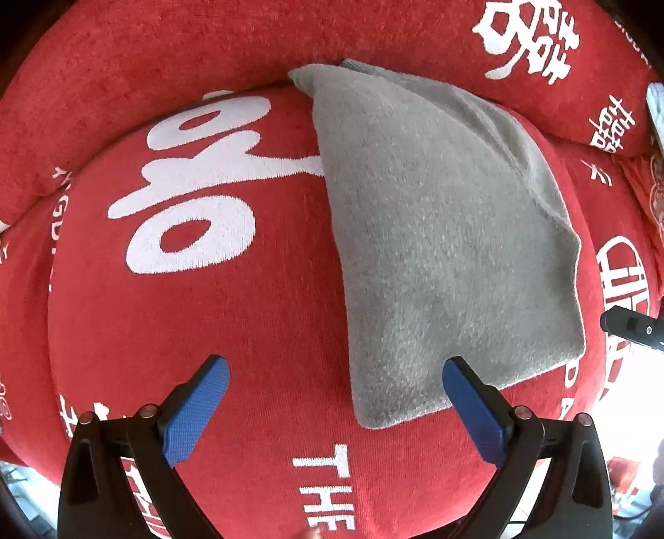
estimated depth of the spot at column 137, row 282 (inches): 6.4
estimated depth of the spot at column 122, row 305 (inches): 6.1
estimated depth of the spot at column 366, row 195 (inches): 5.4
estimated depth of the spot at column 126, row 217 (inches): 7.0
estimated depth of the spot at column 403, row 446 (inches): 6.4
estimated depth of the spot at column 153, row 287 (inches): 6.4
